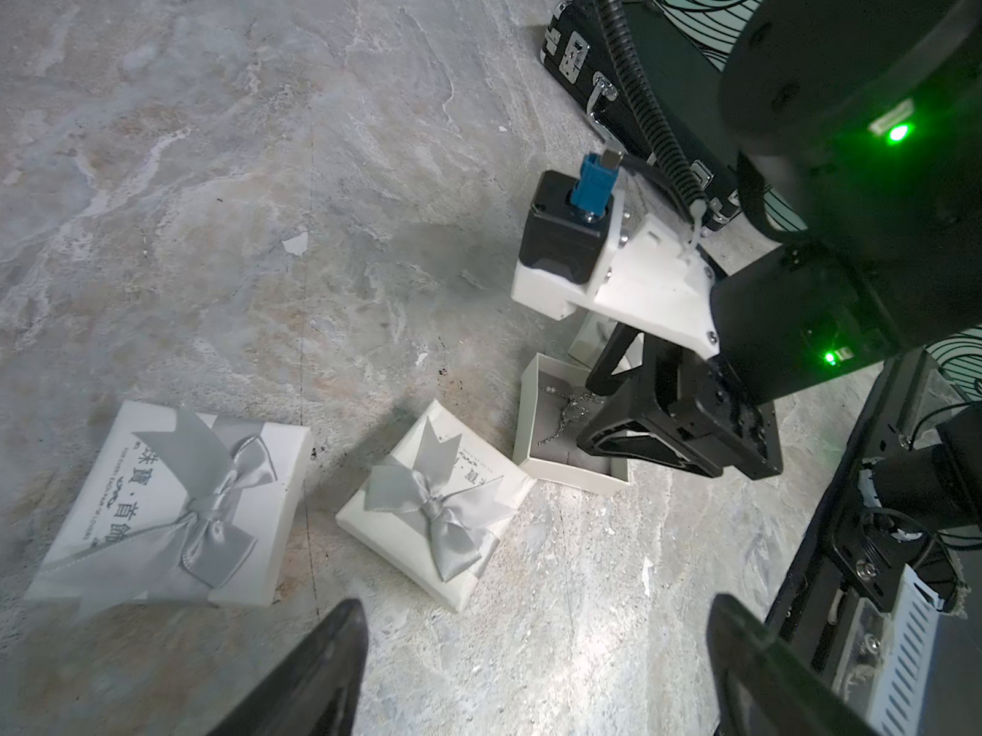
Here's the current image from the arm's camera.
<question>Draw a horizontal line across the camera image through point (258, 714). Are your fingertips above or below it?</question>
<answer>above</answer>
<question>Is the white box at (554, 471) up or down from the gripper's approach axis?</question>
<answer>down</answer>
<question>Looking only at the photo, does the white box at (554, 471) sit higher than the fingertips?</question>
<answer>yes</answer>
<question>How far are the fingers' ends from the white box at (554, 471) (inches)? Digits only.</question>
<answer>6.8</answer>
